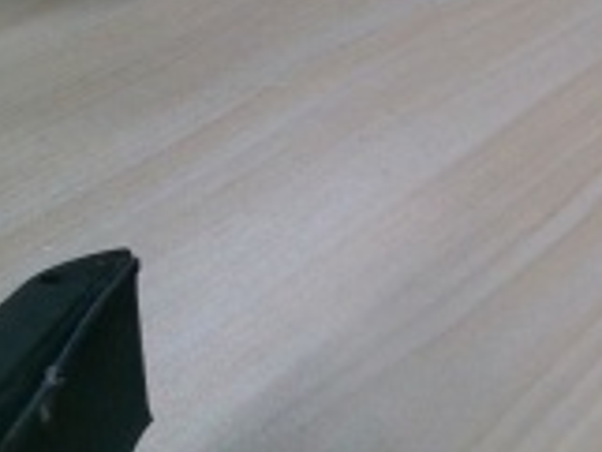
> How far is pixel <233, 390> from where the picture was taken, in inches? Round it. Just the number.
6
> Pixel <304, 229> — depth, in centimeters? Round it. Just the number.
16
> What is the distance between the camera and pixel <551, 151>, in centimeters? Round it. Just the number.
18
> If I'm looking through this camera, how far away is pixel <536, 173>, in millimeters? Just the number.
178
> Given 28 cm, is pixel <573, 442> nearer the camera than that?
Yes.
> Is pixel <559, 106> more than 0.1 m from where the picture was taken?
Yes.
